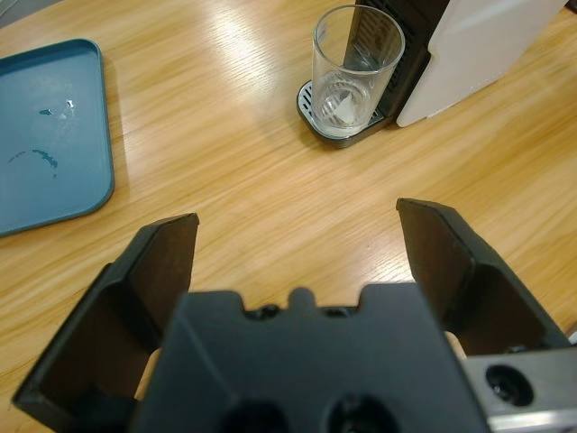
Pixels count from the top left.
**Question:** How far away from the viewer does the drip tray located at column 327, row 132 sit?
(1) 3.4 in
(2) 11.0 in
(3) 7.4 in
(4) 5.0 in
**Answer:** 2

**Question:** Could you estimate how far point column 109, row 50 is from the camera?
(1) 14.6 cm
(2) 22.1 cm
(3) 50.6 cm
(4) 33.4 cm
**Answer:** 4

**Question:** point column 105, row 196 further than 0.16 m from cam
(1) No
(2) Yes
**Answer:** 2

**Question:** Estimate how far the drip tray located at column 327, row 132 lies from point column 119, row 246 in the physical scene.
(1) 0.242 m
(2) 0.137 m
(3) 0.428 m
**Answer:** 1

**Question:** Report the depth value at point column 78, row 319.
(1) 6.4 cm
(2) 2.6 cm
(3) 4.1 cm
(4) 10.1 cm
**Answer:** 1

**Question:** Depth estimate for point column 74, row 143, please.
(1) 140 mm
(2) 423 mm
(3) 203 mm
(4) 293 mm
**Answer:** 4

